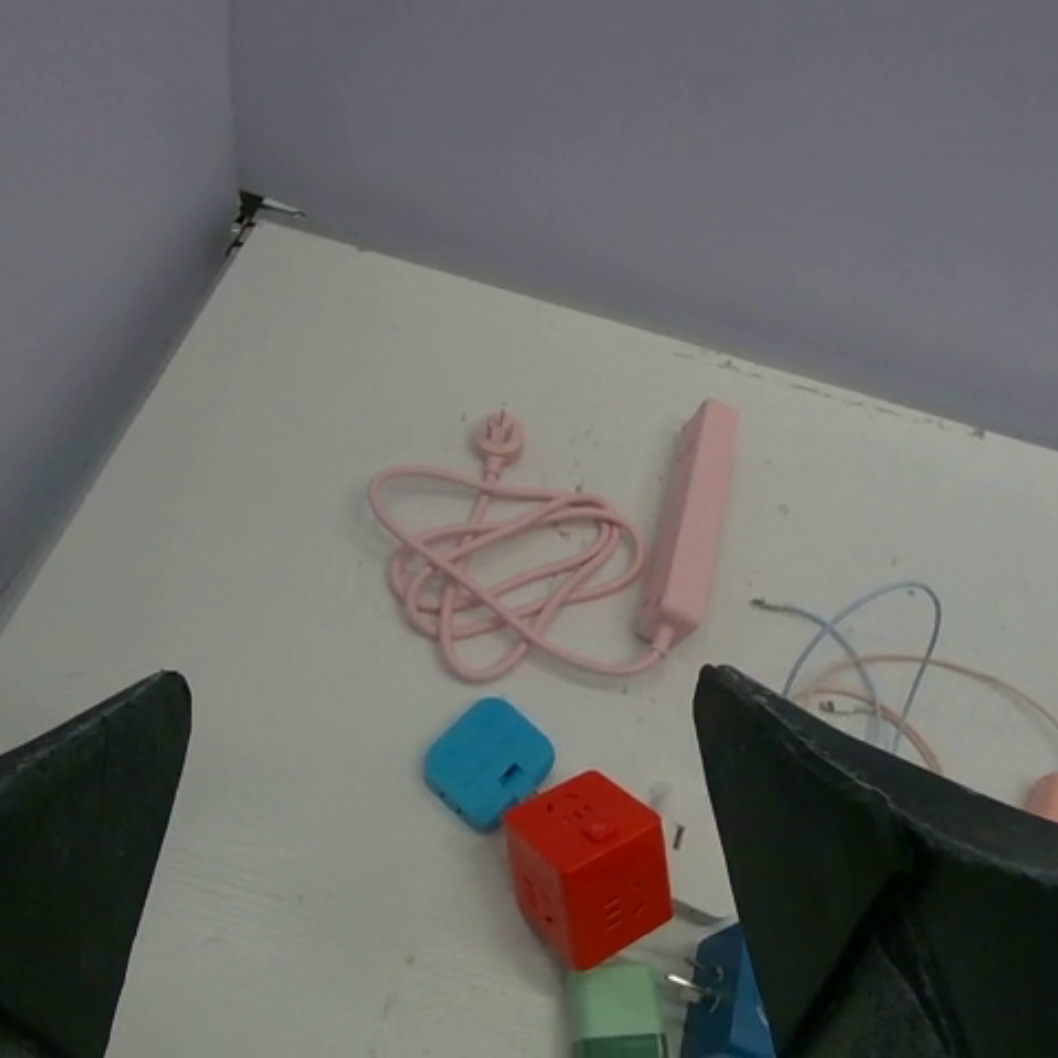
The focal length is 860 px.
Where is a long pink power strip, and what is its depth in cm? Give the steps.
Location: (450, 607)
Edges: (392, 554), (720, 534)
Apparent size = sqrt((720 - 392)^2 + (554 - 534)^2) = 329 px
True size ≈ 21.5 cm
Depth = focal length * true size / apparent size = 860 * 21.5 / 329 = 56.2 cm
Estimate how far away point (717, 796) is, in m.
0.136
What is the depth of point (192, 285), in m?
0.720
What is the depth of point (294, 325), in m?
0.661
